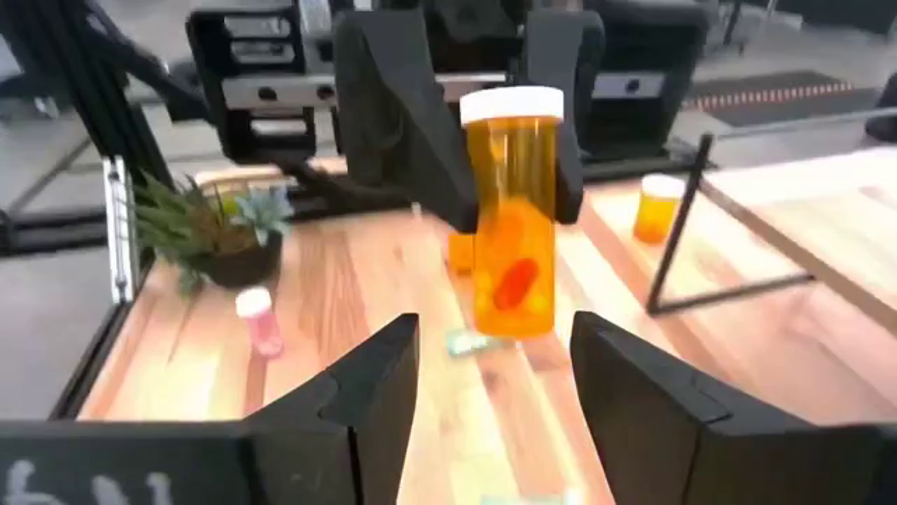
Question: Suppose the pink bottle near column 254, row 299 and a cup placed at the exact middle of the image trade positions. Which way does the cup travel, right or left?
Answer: Left.

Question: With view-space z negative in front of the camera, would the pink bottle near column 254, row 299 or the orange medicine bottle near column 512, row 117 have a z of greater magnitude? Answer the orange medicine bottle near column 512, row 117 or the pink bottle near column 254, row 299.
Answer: The pink bottle.

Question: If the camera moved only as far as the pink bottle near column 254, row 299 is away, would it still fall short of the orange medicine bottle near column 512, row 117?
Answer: No.

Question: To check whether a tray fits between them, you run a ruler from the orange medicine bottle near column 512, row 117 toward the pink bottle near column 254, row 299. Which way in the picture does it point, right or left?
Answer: Left.

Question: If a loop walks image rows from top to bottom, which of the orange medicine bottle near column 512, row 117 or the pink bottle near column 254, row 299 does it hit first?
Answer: The orange medicine bottle.

